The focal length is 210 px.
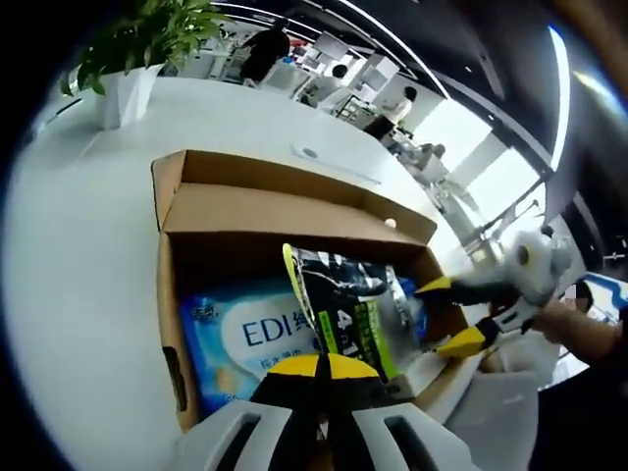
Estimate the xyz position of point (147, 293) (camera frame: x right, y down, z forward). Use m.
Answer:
(-0.159, 0.033, 0.135)

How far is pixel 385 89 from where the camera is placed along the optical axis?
393.6cm

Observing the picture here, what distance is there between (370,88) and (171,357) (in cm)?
377.0

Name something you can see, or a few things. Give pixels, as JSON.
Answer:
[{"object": "open cardboard shoe box", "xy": [294, 208]}, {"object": "potted plant", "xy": [128, 54]}, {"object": "white round table", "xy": [88, 226]}]

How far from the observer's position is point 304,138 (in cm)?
50.2

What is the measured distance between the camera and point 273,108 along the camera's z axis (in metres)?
0.556

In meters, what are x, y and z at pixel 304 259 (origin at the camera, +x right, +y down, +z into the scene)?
(-0.014, 0.002, 0.146)

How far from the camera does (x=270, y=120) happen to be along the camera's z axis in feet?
1.562

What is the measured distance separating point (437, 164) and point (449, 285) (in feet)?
9.464

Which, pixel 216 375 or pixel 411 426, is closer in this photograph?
pixel 411 426

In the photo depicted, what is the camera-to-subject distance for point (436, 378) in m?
0.165

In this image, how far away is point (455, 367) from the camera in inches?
6.56

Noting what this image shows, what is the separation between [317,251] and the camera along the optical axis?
173 millimetres

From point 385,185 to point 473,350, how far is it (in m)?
0.550

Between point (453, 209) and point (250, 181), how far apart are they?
2.358 meters

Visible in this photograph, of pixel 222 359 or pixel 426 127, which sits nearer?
pixel 222 359

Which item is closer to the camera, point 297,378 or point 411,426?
point 411,426

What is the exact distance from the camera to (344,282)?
0.533 ft
